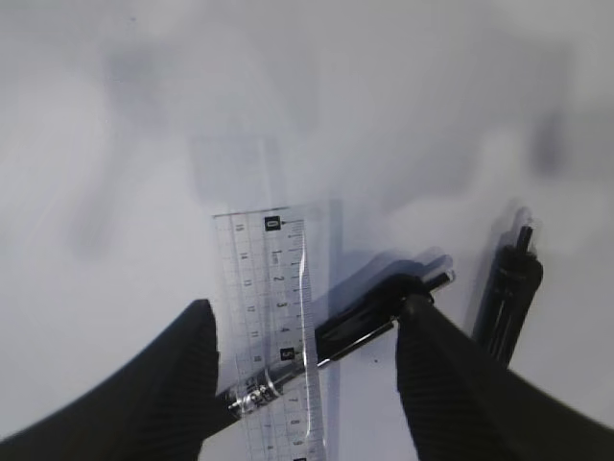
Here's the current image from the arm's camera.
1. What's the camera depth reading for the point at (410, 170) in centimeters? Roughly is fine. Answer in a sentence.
In this image, the depth of the point at (410, 170) is roughly 17 centimeters.
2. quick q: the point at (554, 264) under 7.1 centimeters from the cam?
nope
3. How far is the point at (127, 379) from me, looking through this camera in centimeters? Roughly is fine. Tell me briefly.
The point at (127, 379) is at a depth of 8 centimeters.
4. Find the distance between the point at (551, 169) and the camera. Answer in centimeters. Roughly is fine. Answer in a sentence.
The distance between the camera and the point at (551, 169) comes out to 17 centimeters.
